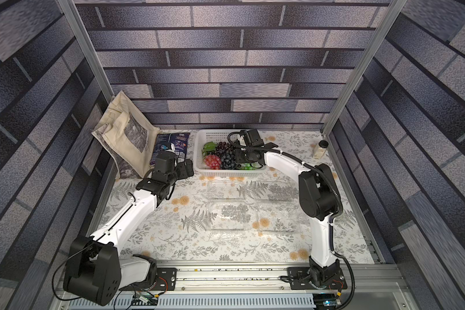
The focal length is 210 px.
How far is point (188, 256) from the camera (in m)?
0.808
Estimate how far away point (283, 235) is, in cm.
85.8
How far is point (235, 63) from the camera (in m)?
0.970
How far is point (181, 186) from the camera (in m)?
1.005
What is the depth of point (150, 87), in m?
1.056
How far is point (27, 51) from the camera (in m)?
0.609
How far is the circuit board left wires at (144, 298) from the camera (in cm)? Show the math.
Edge pixels: (131, 297), (158, 298)
Real size ≈ 9.0 cm
Size in the image = √((158 − 131)² + (298 − 297)²) = 27 px
Distance = focal length × real size ÷ size in the image = 210 × 9.0 ÷ 27 = 70.0 cm
